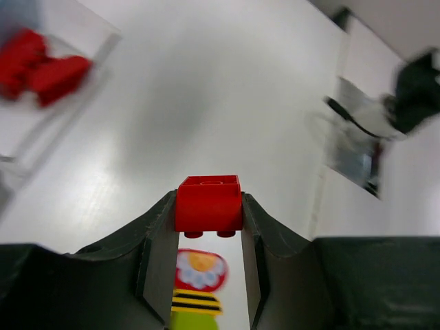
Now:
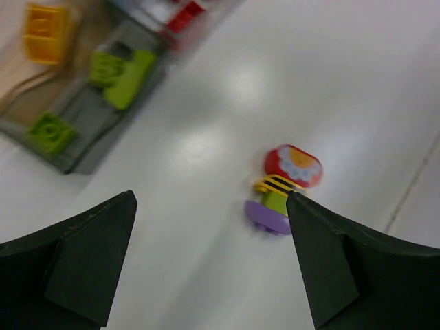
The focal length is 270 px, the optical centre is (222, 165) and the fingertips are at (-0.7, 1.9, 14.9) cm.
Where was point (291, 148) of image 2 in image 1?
[188, 252]
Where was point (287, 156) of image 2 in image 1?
[187, 263]
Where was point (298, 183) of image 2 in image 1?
[203, 290]
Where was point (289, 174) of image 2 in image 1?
[192, 284]
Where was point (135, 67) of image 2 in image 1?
out of view
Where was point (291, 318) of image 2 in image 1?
out of view
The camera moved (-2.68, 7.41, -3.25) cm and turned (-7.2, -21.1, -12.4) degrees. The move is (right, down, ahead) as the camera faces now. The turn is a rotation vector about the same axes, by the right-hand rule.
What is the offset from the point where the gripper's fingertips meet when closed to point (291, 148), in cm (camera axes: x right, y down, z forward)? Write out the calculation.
Match in image 1: (188, 252)
Lens distortion: small
With the camera's turn undone = (188, 252) rotated by (7.2, 21.1, 12.4) degrees = (274, 218)
Parallax in y = 218 - 148 = 70 px
Pixels from centre = 218 - 165 = 53 px
Depth = (focal length · move down - pixels from centre · move ahead) / parallax = (270 · 7.41 - 53 · (-3.25)) / 70 = (2000.7 - (-172.25)) / 70 = 2172.95 / 70 = 31.0 cm
Right of the camera = (x - centre x) · depth / focal length = (291 - 222) · 31.0 / 270 = 7.9 cm
Down from the camera = (y - centre y) · depth / focal length = (148 - 165) · 31.0 / 270 = -2.0 cm
From the fingertips = (right, down, depth) - fingertips = (7.9, -2.0, 31.0) - (-0.7, 1.9, 14.9) = (8.6, -3.9, 16.1) cm
Between the fingers? no
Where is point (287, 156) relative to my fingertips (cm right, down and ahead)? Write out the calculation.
Match in image 1: (187, 263)
Lens distortion: small
With the camera's turn undone = (187, 263) rotated by (7.2, 21.1, 12.4) degrees = (270, 228)
Parallax in y = 228 - 156 = 72 px
Pixels from centre = 228 - 165 = 63 px
Depth = (focal length · move down - pixels from centre · move ahead) / parallax = (270 · 7.41 - 63 · (-3.25)) / 72 = (2000.7 - (-204.75)) / 72 = 2205.45 / 72 = 30.6 cm
Right of the camera = (x - centre x) · depth / focal length = (287 - 222) · 30.6 / 270 = 7.4 cm
Down from the camera = (y - centre y) · depth / focal length = (156 - 165) · 30.6 / 270 = -1.0 cm
From the fingertips = (right, down, depth) - fingertips = (7.4, -1.0, 30.6) - (-0.7, 1.9, 14.9) = (8.1, -2.9, 15.7) cm
Between the fingers? no
